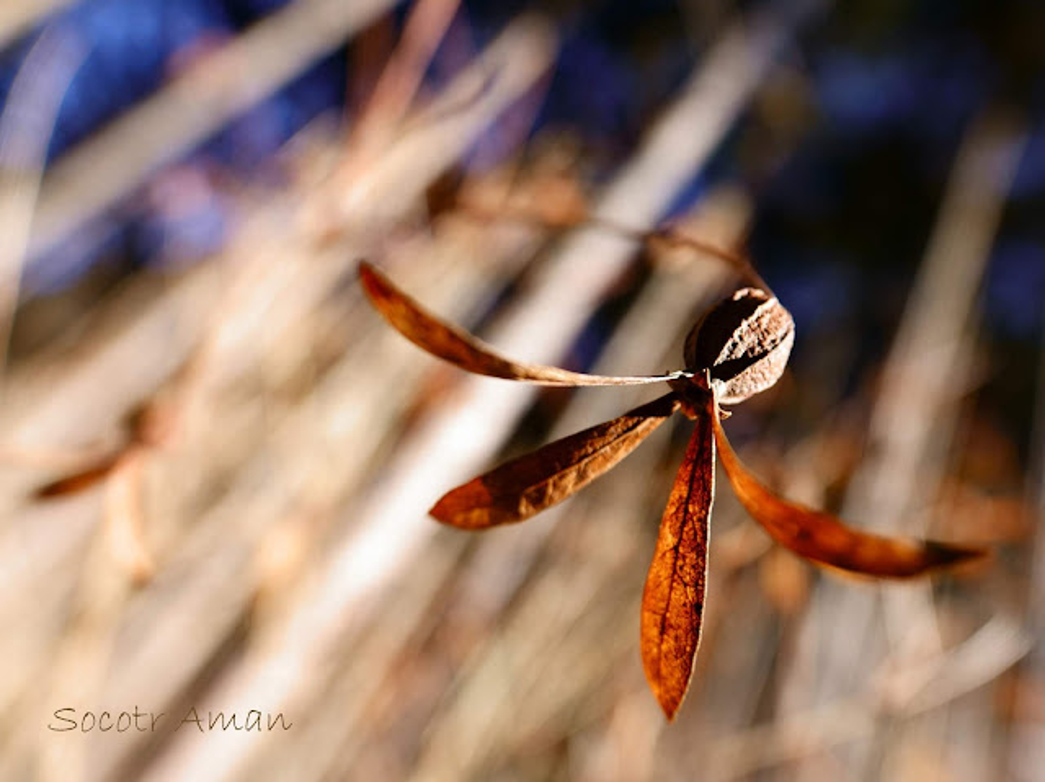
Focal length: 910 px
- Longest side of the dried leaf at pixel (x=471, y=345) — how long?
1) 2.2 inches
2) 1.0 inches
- 2
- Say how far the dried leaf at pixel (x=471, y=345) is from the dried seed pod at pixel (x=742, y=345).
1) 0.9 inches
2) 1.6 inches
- 1
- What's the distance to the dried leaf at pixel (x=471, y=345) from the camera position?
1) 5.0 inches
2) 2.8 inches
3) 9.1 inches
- 2
